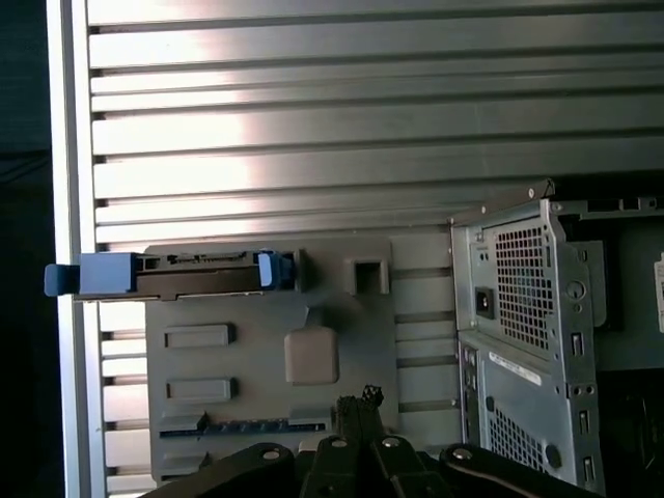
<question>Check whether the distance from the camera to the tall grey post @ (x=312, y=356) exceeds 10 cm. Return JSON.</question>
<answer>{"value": true}</answer>
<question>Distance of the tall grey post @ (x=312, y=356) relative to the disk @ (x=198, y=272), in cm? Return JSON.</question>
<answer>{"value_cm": 7.5}</answer>
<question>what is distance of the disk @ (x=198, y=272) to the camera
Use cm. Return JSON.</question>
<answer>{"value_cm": 21.2}</answer>
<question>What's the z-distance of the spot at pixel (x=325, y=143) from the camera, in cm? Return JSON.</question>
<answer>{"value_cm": 37.0}</answer>
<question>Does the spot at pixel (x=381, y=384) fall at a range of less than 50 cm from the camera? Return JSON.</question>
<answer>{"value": true}</answer>
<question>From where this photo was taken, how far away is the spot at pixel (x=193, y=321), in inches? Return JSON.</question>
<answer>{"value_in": 14.0}</answer>
